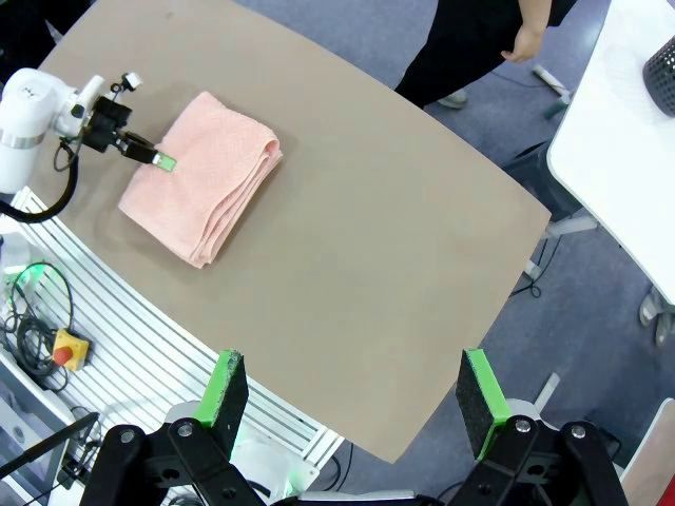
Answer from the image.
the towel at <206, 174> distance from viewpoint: 23.9 inches
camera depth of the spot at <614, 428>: 63.9 inches
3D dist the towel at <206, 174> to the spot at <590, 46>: 98.3 inches
